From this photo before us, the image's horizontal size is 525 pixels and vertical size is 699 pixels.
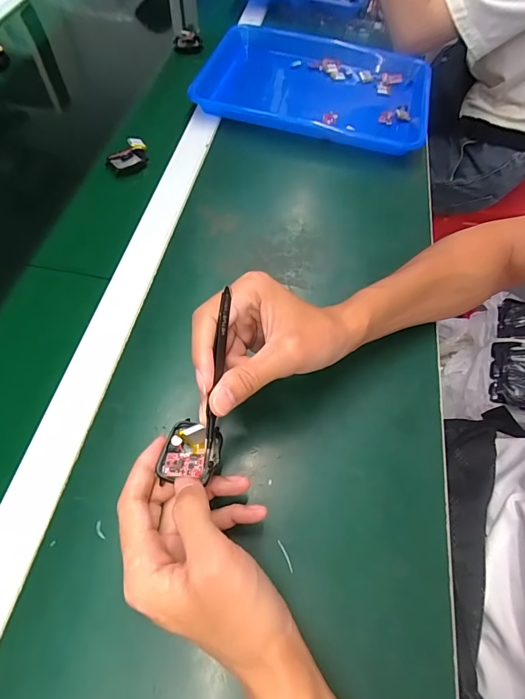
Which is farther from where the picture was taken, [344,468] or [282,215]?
[282,215]

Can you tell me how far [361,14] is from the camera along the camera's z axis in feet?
2.310

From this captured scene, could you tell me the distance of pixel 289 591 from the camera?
270 mm

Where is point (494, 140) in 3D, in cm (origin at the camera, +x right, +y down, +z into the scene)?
(46.9, -42.3, 76.9)

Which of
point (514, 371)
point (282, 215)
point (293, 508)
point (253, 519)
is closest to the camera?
point (253, 519)

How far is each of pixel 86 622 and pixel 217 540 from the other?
0.135 m

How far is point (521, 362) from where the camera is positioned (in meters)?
0.731

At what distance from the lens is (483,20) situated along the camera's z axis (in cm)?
59.1

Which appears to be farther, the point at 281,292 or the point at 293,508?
the point at 293,508

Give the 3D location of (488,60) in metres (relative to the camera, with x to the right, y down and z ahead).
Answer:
(0.395, -0.507, 0.665)

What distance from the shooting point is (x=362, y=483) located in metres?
0.307

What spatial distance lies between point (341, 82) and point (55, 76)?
185.0 cm

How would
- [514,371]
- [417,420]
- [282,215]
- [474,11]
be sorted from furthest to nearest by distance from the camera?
[514,371] → [474,11] → [282,215] → [417,420]

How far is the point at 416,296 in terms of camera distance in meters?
0.336

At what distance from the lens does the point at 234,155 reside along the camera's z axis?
518 mm

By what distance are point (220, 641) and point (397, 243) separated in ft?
1.352

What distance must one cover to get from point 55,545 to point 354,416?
10.04 inches

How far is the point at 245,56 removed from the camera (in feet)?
2.071

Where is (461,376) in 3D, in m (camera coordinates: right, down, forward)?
(0.464, 0.064, 0.887)

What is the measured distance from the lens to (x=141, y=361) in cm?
34.6

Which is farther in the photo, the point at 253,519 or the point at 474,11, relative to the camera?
the point at 474,11

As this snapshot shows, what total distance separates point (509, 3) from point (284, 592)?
33.04 inches

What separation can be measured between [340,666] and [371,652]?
23mm
